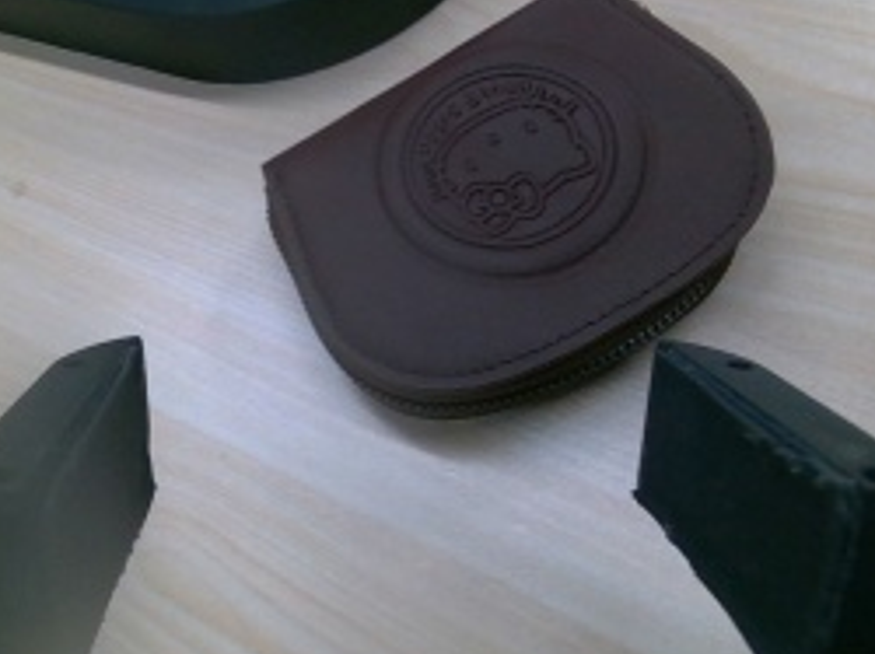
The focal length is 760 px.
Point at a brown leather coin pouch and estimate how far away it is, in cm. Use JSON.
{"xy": [516, 211], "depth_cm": 16.9}
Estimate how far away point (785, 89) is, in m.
0.193
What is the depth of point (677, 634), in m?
0.152
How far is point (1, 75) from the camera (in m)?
0.279
